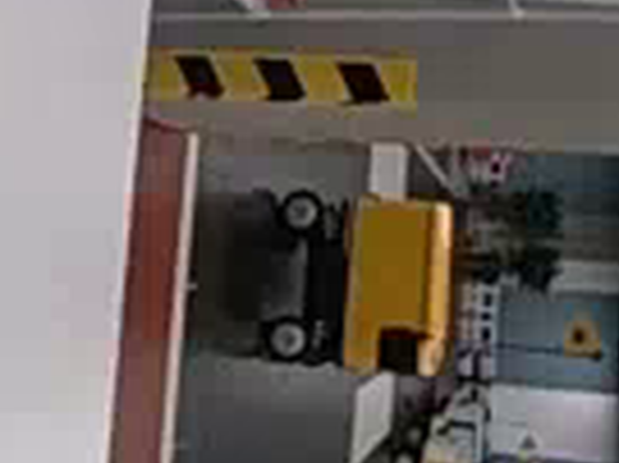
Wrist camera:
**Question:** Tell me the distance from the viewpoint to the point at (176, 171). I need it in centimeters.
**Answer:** About 305.1 centimeters from the camera.

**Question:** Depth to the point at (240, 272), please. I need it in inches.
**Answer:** Looks like 152.3 inches.

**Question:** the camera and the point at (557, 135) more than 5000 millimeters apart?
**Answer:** Nope

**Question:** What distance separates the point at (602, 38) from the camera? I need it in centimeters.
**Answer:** 206.6 centimeters.

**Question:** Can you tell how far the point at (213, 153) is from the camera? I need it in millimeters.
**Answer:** 3423 millimeters from the camera.

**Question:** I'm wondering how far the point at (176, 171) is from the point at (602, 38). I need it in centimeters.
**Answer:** Just about 143.8 centimeters.

